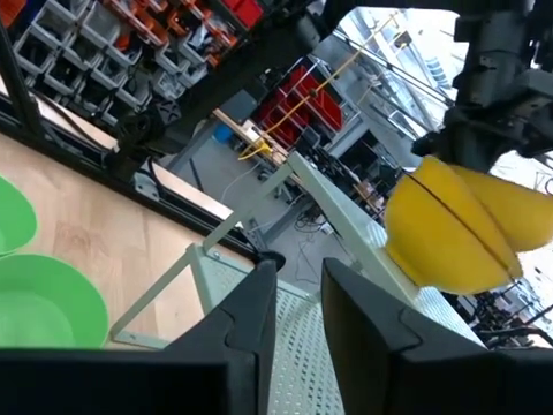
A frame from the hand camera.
(1) In three-dimensional space, how far apart are point (207,57) and point (255,251)? Use m. A rough figure will do. Tell me briefly.
Solution: From point (207,57) to point (255,251) it is 1.61 meters.
(2) Point (207,57) is how far from the camera? Use m. A rough figure will do. Tell me briefly.
Solution: The distance from the camera to point (207,57) is 2.09 meters.
(3) Need depth of point (148,181) from the camera. Use m. A rough figure will do. Tell me briefly.
Solution: Point (148,181) is at a depth of 0.68 meters.
